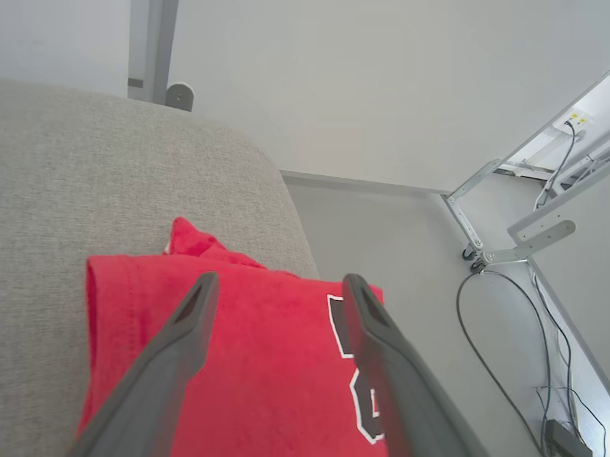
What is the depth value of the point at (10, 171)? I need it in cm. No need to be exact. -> 20
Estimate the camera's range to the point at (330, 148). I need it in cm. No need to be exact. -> 76
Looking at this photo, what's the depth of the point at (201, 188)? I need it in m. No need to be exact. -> 0.28
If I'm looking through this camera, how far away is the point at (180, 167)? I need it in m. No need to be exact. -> 0.29
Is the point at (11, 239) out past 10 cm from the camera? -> yes
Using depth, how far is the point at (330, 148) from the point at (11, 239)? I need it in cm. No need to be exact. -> 67
